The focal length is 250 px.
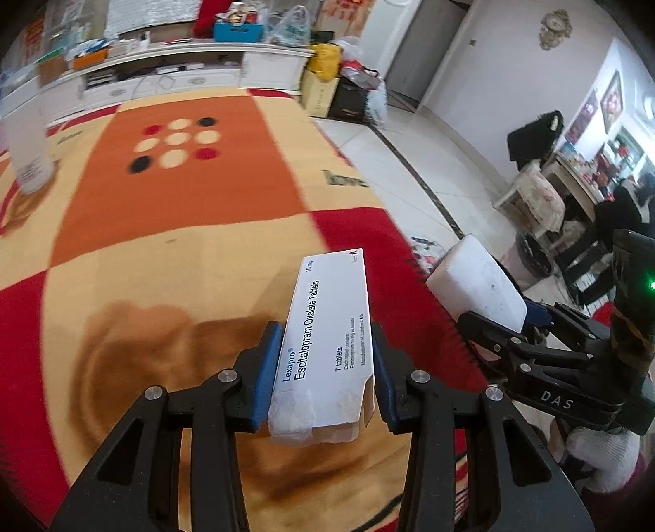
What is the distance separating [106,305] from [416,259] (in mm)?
278

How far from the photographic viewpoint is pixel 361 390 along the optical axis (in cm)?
8.2

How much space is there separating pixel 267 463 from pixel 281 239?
16.8 centimetres

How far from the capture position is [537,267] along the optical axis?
0.821m

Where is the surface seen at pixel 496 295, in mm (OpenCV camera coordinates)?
(123, 21, 155)

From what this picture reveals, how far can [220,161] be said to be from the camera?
0.805 ft

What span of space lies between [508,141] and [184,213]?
6.893 ft

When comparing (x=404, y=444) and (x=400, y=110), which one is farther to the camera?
(x=400, y=110)

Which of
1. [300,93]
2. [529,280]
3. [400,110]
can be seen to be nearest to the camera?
[529,280]

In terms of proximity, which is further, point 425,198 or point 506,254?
point 425,198

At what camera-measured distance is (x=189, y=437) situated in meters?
0.103

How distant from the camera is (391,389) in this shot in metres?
0.074

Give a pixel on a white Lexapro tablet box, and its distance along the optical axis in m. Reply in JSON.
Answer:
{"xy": [331, 329], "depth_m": 0.108}

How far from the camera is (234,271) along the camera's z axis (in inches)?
7.04

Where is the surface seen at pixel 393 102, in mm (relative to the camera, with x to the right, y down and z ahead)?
(831, -2044, 2639)

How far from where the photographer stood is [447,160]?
1.906m

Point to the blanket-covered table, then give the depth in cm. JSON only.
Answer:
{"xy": [162, 246], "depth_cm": 16.9}

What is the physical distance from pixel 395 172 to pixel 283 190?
133.1 centimetres

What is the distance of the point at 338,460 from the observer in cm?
12.2
